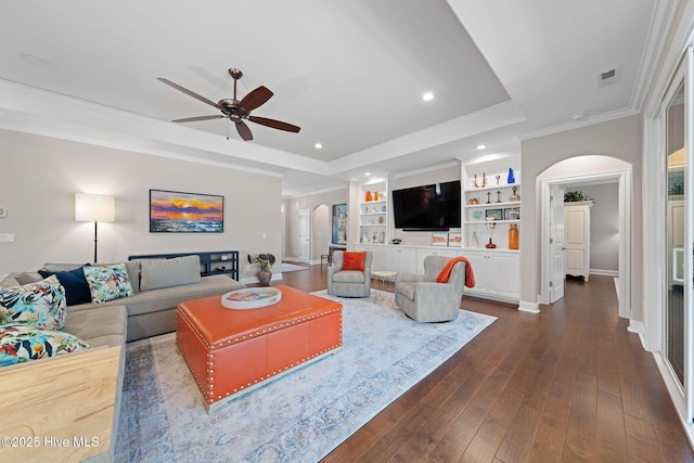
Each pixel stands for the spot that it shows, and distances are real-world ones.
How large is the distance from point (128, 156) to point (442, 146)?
5304mm

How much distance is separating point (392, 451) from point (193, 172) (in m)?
5.55

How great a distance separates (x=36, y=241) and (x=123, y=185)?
1.32m

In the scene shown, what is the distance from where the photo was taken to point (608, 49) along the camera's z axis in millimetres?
2168

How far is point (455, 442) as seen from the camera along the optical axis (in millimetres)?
1553

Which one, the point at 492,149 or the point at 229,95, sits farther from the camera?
the point at 492,149

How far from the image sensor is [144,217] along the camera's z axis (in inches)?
189

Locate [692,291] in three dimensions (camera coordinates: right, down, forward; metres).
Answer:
(2.09, 0.36, 1.63)

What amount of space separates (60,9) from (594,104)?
5.08 metres

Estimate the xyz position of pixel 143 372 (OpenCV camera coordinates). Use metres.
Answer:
(-1.68, 1.16, 2.23)

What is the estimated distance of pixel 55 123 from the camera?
12.3 feet

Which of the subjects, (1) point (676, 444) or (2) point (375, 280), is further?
(2) point (375, 280)

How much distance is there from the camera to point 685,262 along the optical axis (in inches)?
67.1

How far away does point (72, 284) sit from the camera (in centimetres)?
265

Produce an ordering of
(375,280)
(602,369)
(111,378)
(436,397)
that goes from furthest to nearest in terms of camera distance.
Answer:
(375,280), (602,369), (436,397), (111,378)

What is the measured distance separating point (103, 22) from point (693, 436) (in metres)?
4.96

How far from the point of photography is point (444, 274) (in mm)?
3502

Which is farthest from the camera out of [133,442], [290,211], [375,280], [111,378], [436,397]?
[290,211]

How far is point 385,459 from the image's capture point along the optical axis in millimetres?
1438

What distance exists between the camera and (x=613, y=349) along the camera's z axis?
269 cm

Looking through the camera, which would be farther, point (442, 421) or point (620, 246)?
point (620, 246)

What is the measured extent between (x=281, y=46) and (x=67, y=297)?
3.13 m

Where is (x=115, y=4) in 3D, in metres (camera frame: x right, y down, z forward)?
(-1.75, -1.72, 2.05)
